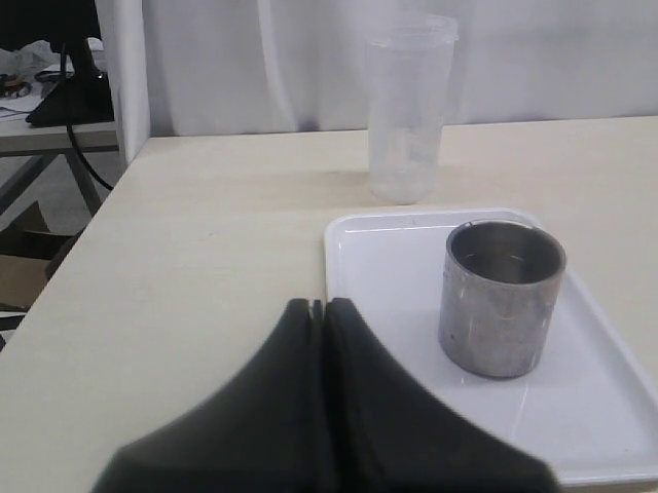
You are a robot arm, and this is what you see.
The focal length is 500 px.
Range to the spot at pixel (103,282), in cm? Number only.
43.2
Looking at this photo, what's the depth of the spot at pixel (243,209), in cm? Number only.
52.3
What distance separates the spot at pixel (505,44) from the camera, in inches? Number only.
24.6
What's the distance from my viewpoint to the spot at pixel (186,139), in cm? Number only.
67.5
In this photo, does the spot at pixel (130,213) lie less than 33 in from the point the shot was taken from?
yes
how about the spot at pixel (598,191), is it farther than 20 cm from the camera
yes
